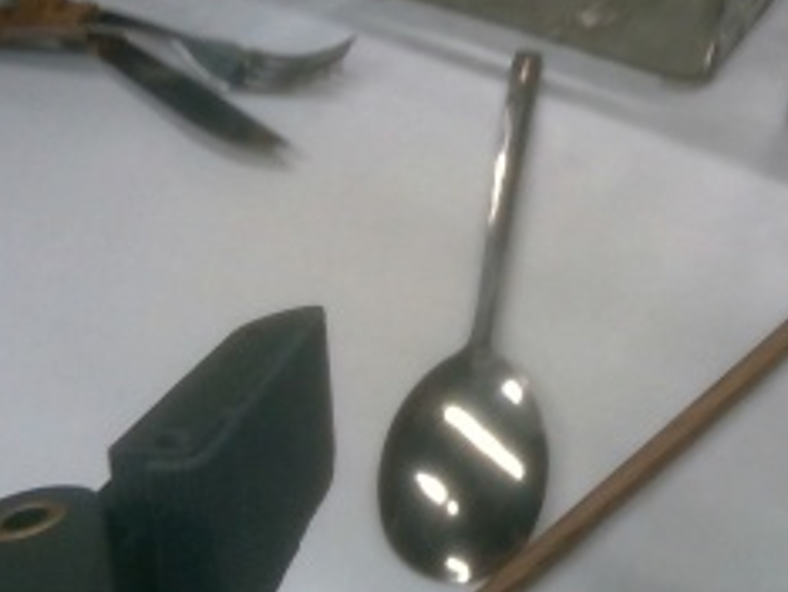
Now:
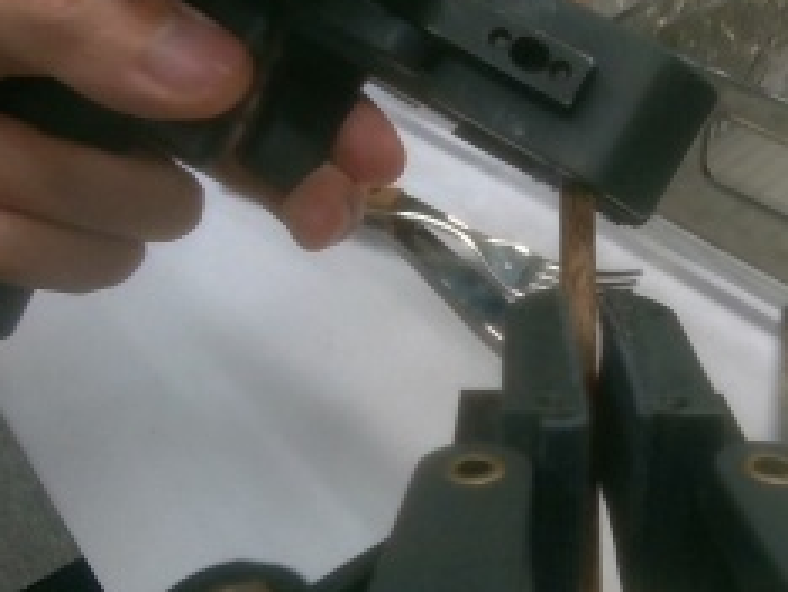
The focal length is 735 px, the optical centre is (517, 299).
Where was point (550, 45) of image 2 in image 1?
moved
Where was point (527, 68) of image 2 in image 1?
moved
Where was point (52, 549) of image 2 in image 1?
out of view
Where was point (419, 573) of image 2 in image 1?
on the gripper
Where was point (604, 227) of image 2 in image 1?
[334, 14]
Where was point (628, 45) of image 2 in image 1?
moved
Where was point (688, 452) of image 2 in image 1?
on the gripper
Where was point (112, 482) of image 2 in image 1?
out of view
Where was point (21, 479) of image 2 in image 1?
out of view
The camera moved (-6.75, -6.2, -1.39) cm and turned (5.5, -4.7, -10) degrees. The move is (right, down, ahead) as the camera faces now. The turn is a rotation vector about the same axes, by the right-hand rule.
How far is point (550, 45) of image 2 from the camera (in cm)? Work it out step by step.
Same point in image 1: it moved, so can't triangulate
Depth by eye ≈ 10.9 cm
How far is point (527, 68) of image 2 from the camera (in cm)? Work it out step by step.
Same point in image 1: it moved, so can't triangulate
Depth by eye ≈ 11.1 cm
